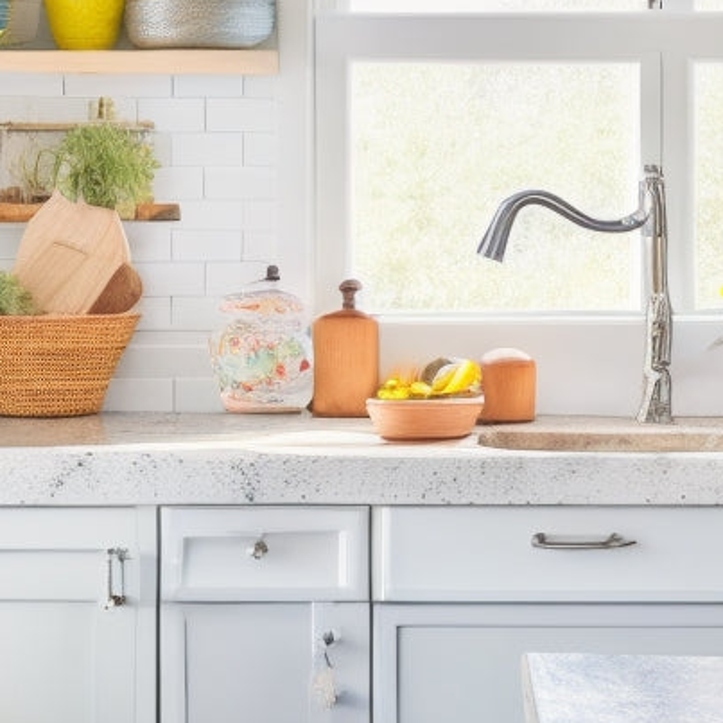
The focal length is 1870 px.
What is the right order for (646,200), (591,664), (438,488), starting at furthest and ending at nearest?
(646,200)
(438,488)
(591,664)

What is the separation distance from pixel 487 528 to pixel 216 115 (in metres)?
1.24

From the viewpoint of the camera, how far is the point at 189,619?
3344 mm

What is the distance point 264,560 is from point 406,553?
0.25 meters

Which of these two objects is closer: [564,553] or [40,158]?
[564,553]

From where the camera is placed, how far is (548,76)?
4.07m

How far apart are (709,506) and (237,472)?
0.82 meters

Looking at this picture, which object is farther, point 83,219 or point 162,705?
point 83,219

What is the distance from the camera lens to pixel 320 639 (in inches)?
131

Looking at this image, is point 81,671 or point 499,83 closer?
point 81,671

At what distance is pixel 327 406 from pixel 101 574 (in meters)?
0.79

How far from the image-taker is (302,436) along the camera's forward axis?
359 cm

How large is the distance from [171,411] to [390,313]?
1.71 ft

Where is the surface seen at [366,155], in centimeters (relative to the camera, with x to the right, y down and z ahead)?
(1, -45, 409)

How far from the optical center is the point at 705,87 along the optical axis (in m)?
4.04

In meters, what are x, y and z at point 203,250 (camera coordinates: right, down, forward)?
(-0.34, -0.24, 4.07)

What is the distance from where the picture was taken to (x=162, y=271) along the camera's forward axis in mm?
4085

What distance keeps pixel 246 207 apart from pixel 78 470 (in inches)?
36.8

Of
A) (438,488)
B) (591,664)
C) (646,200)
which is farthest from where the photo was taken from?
(646,200)

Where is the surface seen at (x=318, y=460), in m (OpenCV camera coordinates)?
(-0.07, 0.17, 3.30)

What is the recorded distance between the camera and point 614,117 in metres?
4.07

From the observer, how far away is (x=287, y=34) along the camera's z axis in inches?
159

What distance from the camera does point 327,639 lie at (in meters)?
3.32
